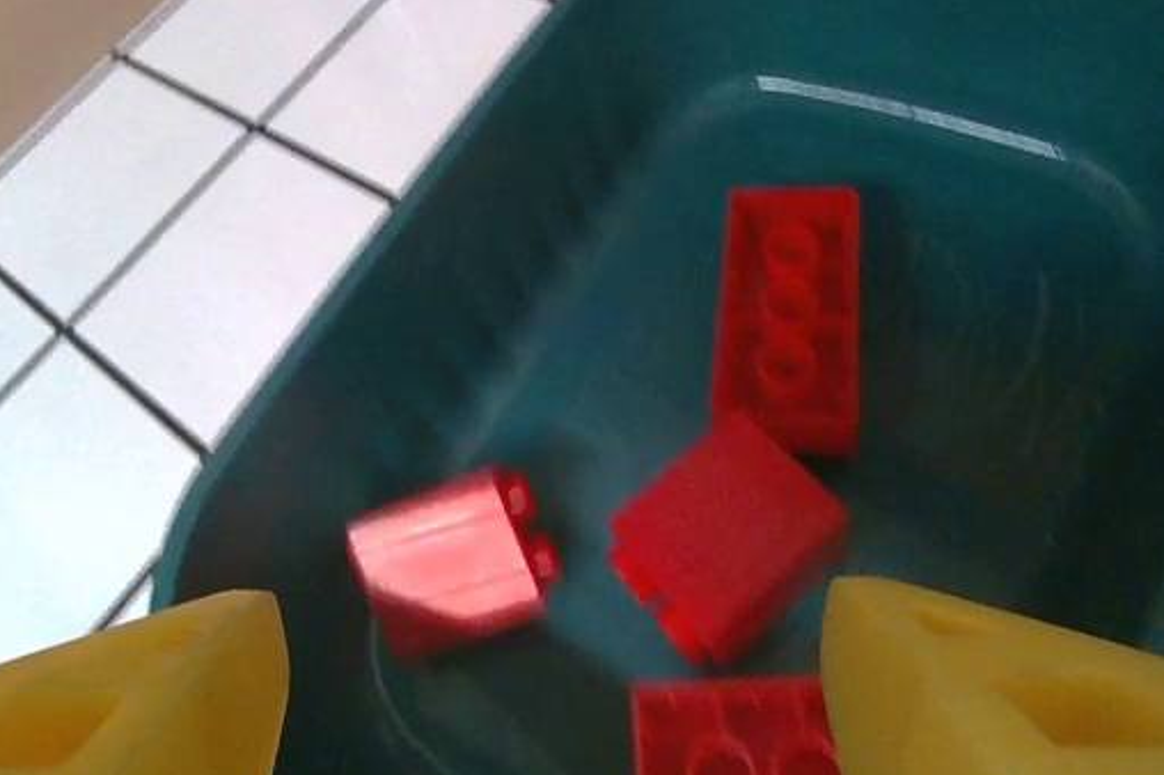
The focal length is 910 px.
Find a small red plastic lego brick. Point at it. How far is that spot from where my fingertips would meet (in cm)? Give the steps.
Where the fingertips would meet: pixel (548, 632), depth ≈ 9.3 cm
Small red plastic lego brick: pixel (450, 562), depth ≈ 20.9 cm
Ahead = object depth - fingertip depth = 20.9 - 9.3 = 11.6 cm
Right of the fingertips ≈ -2.0 cm
Down from the fingertips ≈ 2.7 cm
Total distance = sqrt(ahead^2 + right^2 + down^2) = sqrt(11.6^2 + (-2.0)^2 + 2.7^2) = 12.1 cm
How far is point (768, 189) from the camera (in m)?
0.235
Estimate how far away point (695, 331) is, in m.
0.244
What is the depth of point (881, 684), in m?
0.078
